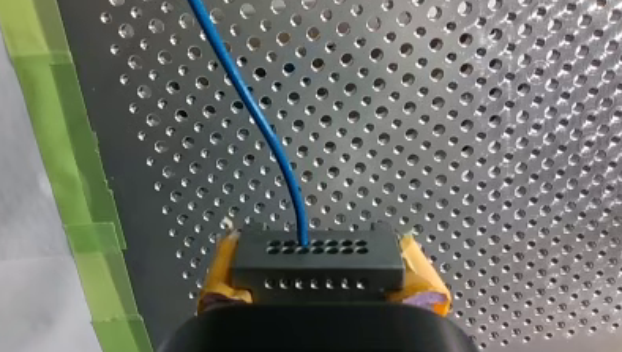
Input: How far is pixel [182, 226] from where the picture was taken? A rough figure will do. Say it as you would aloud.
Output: Thirty-seven centimetres.
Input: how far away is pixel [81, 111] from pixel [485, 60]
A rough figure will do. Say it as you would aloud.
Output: Twenty-eight centimetres.
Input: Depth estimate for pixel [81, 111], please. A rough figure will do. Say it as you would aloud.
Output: Thirty-three centimetres.
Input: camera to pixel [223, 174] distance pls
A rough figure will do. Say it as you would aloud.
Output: Thirty-five centimetres.
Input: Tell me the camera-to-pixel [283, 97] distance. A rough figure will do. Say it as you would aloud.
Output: Thirty-three centimetres.
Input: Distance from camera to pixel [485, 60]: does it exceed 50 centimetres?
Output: No.
